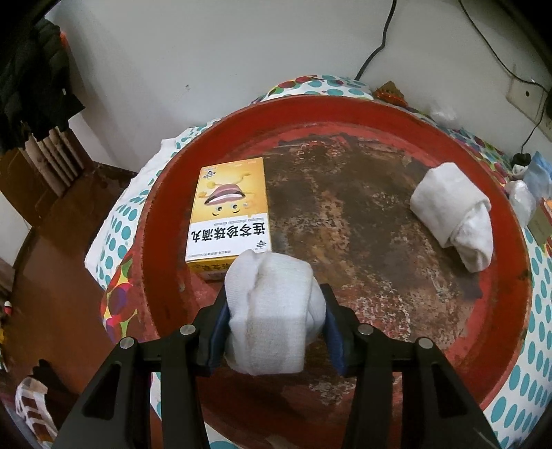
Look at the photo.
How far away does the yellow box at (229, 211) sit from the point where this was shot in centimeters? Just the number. 13.0
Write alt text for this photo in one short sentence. A black gripper reaches for a white cloth bundle in a round red tray that also holds a yellow box and another white bundle.
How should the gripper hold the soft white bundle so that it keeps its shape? Gently, without squeezing hard
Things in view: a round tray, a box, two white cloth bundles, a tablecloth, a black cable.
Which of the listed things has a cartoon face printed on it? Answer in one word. Box
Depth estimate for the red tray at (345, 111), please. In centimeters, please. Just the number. 22.1
